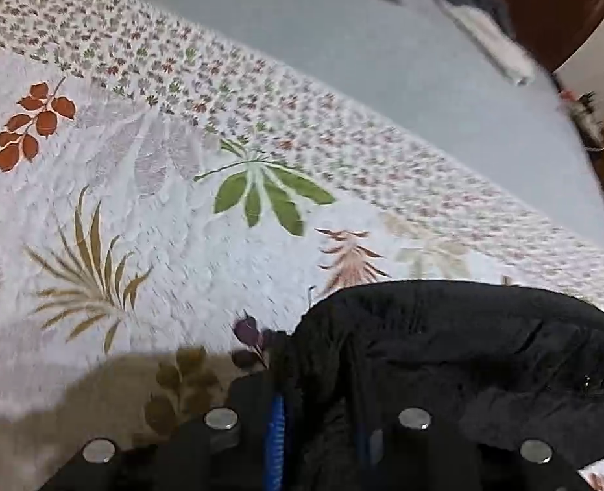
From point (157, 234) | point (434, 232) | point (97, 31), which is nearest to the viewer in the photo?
point (157, 234)

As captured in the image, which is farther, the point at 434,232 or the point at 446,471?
the point at 434,232

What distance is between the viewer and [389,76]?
609 mm

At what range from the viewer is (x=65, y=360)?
21.2 cm

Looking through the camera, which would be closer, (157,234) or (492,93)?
(157,234)

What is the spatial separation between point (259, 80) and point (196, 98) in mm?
97

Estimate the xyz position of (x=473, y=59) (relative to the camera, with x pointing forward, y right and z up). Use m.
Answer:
(0.882, 0.437, 0.480)

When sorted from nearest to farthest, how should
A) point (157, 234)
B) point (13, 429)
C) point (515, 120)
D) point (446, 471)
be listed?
point (446, 471), point (13, 429), point (157, 234), point (515, 120)

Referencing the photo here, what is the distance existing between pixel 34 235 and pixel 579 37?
6.755 ft

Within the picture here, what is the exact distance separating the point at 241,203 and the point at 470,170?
16.61 inches

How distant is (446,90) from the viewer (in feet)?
2.293

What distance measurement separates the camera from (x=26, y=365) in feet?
0.639

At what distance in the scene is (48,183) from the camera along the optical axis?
0.837 feet

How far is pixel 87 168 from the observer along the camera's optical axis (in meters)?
0.278

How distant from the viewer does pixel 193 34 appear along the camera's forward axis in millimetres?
416

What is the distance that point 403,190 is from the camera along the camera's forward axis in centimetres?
49.0

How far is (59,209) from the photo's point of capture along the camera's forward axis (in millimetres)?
252

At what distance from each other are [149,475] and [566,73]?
2232mm

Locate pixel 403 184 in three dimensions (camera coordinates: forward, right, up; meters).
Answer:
(0.495, 0.130, 0.078)

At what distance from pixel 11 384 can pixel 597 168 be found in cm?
263.2

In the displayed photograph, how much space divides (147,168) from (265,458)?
28.8cm

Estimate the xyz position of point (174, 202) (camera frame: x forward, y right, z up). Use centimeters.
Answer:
(31.1, -10.3, 3.5)

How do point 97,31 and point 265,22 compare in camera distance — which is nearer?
point 97,31
